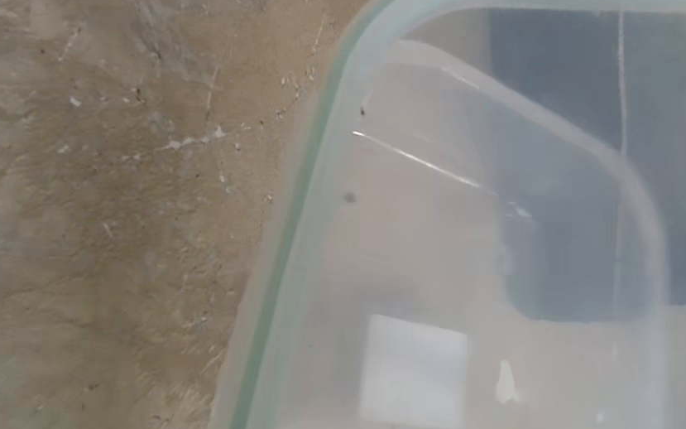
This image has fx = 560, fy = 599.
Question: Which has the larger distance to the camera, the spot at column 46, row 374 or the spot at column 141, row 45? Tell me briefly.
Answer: Looks like the spot at column 141, row 45.

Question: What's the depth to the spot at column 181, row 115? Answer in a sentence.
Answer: The camera is 17.7 centimetres from the spot at column 181, row 115.

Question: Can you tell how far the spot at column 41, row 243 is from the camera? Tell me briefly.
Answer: Estimated at 14.7 centimetres.

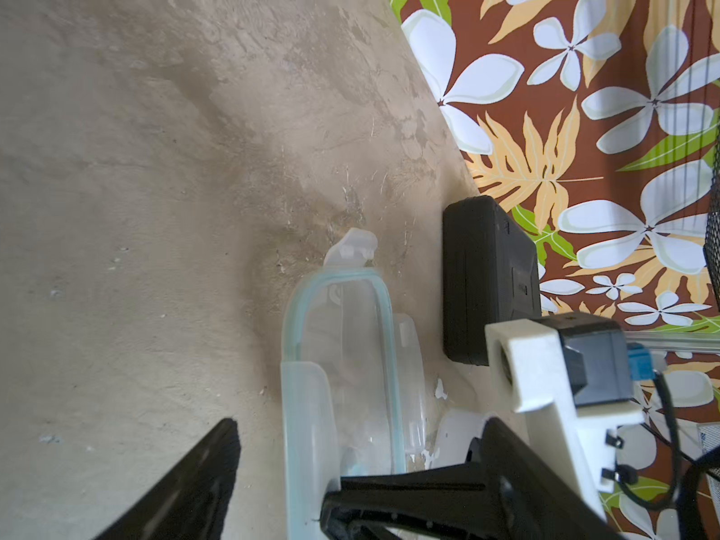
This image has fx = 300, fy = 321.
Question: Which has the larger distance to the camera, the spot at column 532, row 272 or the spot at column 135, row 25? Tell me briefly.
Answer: Looks like the spot at column 532, row 272.

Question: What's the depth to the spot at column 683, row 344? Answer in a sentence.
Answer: The camera is 70.1 centimetres from the spot at column 683, row 344.

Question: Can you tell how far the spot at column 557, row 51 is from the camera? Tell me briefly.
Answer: Estimated at 36.9 centimetres.

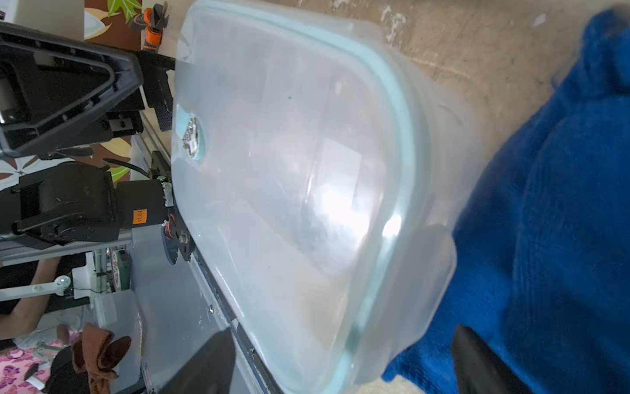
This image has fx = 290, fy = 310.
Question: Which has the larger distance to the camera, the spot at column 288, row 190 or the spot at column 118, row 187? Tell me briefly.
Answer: Looks like the spot at column 118, row 187.

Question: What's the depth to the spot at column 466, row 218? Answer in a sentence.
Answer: The camera is 12.6 centimetres from the spot at column 466, row 218.

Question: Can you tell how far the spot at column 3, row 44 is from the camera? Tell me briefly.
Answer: Estimated at 16.2 centimetres.

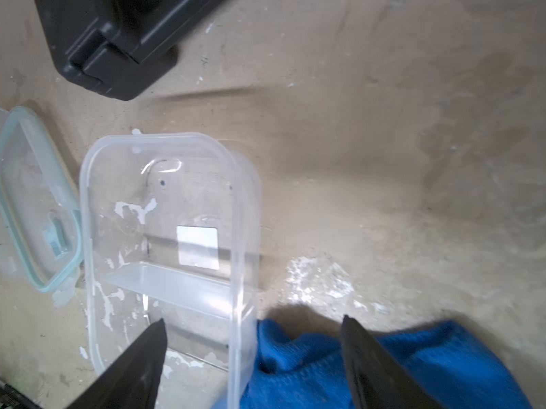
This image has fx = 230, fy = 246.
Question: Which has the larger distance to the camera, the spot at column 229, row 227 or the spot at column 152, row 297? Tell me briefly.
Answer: Looks like the spot at column 152, row 297.

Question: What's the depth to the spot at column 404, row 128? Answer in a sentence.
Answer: The camera is 15.2 centimetres from the spot at column 404, row 128.

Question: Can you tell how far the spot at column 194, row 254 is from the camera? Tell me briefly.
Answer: Estimated at 20.9 centimetres.

